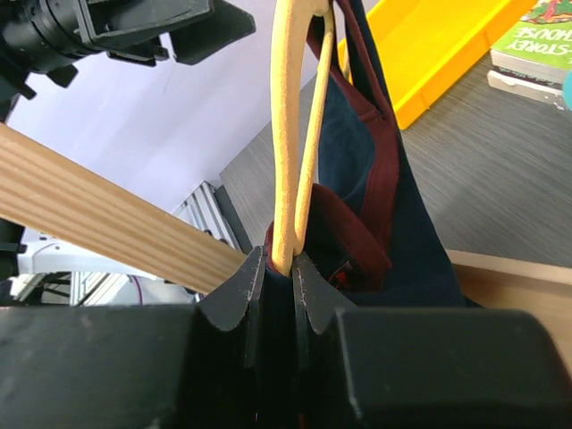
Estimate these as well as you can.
what depth is pixel [248, 173] at
In millimeters, please.
=> 782
what depth is pixel [199, 223] at
In millimeters, please.
=> 809
what depth is pixel [324, 142] at
In millimeters, please.
=> 210
